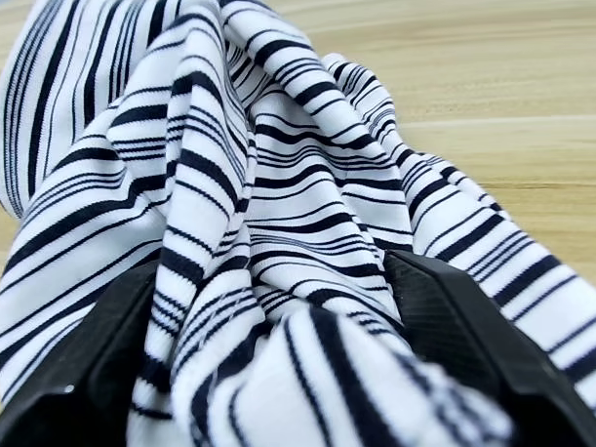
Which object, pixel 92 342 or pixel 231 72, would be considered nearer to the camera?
pixel 92 342

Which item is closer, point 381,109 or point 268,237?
point 268,237

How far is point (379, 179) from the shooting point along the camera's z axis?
0.111 m

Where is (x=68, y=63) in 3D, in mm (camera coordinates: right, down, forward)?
(-86, -60, 114)

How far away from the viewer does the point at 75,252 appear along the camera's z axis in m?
0.084

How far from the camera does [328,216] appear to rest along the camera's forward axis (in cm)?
10.4

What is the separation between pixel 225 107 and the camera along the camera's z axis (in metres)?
0.086

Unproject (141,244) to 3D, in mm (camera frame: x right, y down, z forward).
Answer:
(-48, 7, 91)

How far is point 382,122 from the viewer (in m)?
0.133

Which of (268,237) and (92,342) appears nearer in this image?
(92,342)

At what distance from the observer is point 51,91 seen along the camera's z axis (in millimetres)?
114

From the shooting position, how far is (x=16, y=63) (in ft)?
0.374

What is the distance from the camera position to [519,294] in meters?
0.085

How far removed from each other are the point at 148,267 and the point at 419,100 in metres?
0.164

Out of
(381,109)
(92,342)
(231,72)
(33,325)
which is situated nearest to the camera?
(92,342)

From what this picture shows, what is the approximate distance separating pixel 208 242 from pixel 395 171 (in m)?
0.075

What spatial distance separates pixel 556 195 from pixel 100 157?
0.525 ft

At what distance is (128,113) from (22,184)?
6.5 cm

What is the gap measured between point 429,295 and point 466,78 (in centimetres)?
16.1

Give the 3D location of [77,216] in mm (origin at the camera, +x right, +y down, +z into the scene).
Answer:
(-63, -2, 85)

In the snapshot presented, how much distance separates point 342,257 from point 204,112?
58mm

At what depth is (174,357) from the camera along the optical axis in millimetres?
61

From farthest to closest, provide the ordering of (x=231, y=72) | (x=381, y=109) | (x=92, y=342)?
(x=381, y=109)
(x=231, y=72)
(x=92, y=342)
